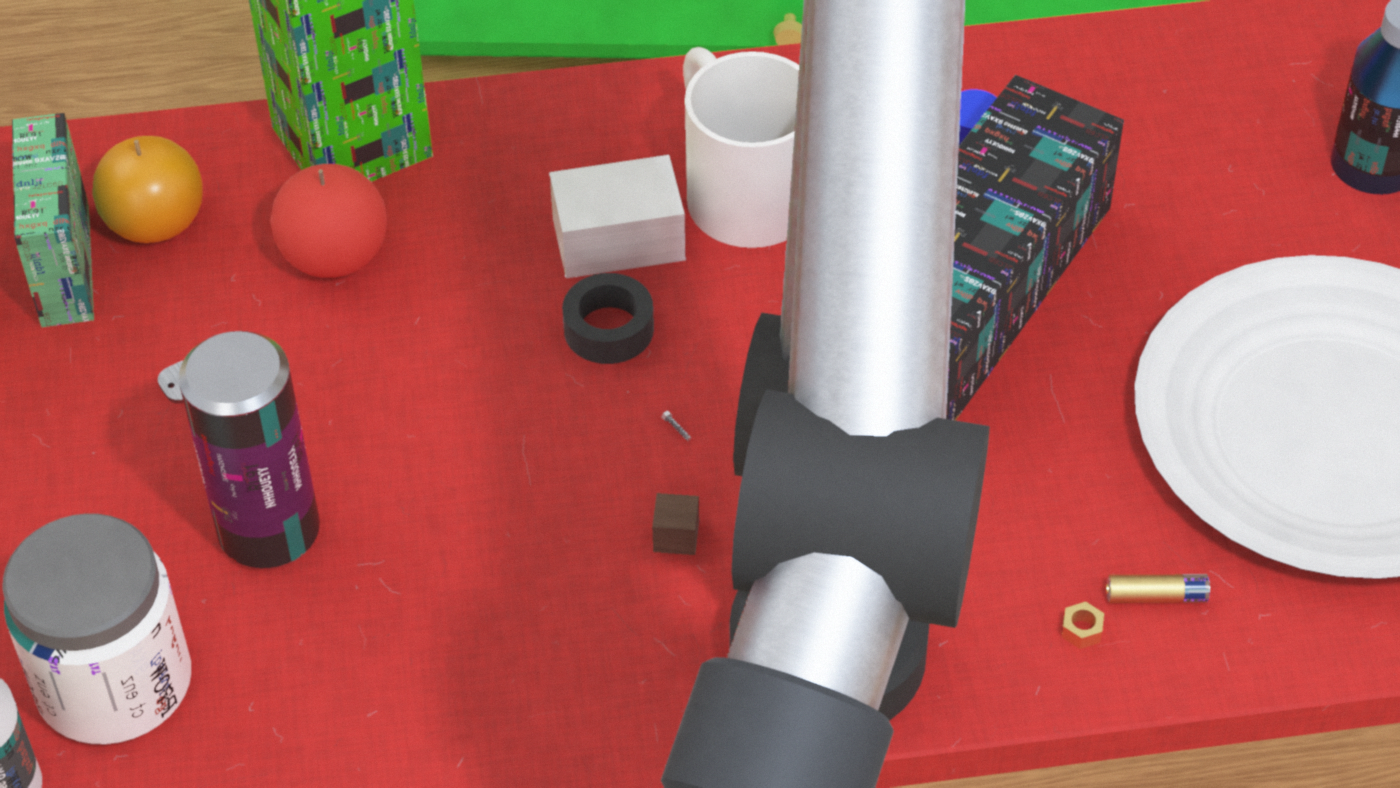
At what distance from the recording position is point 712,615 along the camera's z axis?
137.5 cm

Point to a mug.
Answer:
(734, 172)

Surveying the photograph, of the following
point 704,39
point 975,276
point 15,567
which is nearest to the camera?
point 15,567

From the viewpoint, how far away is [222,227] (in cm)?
154.7

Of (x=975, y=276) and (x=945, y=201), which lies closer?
(x=945, y=201)

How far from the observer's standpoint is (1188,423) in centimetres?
143.6

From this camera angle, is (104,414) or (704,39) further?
(704,39)

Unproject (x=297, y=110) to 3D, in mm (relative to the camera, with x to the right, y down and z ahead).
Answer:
(-225, -159, 1522)

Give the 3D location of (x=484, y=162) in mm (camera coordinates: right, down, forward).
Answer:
(-125, -134, 1577)

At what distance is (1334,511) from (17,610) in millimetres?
663

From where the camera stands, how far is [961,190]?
4.787 feet

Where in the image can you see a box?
[52,220]

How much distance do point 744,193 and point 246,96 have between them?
124.6cm

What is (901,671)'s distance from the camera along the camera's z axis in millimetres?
1311

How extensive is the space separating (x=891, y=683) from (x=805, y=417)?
374 mm

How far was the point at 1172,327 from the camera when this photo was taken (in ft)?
4.81

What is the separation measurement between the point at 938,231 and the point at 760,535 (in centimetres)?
12.8

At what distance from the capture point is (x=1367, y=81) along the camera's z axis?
1.50m

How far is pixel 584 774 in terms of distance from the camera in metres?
1.32
